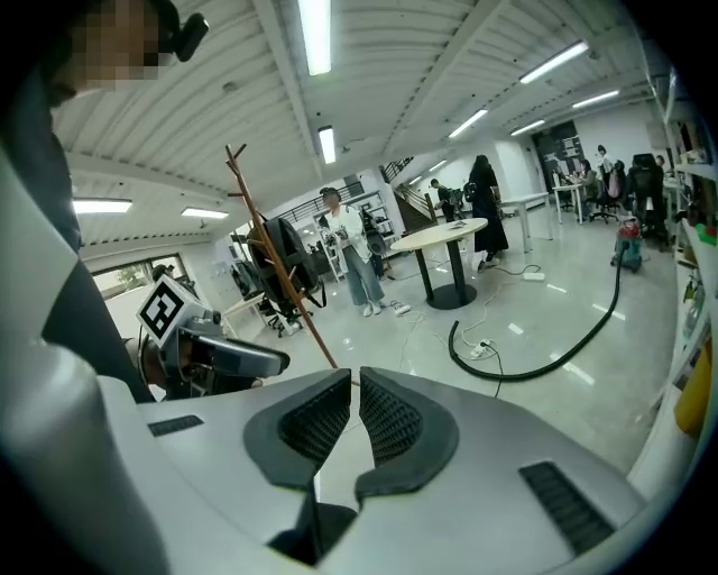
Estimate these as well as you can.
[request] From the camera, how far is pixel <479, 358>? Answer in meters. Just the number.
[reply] 0.968
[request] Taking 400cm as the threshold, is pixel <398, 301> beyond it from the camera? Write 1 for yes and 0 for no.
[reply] 0
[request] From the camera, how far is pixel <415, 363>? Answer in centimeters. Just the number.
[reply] 119.3
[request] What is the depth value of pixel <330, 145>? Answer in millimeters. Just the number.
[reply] 2288
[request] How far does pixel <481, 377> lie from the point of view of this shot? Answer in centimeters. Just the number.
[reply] 83.8
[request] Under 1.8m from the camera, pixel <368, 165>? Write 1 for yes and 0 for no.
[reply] 0
